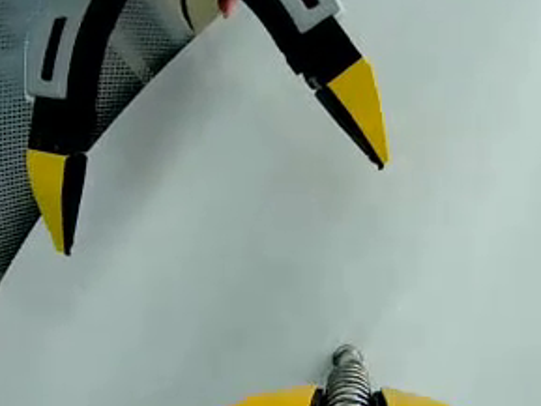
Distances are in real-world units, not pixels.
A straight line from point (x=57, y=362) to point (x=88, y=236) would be 4 inches long.
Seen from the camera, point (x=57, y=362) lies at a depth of 9 inches.
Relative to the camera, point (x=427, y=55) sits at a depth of 10 inches.
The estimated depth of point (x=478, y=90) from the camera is 10 inches.
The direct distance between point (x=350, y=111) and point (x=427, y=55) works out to 6 inches.
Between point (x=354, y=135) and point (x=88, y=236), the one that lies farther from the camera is point (x=88, y=236).
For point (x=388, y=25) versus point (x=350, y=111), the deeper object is point (x=388, y=25).
